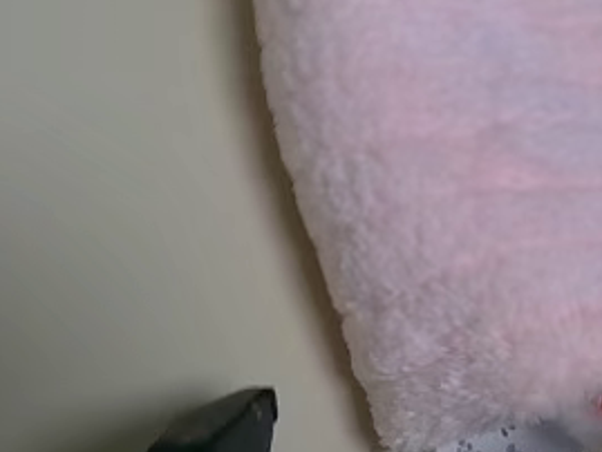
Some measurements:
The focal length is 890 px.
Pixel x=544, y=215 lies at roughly 15.1 cm from the camera.
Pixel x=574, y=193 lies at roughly 15.6 cm from the camera.
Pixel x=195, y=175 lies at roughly 16.7 cm from the camera.
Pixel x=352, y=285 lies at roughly 15.2 cm from the camera.
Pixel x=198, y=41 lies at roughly 18.1 cm from the camera.
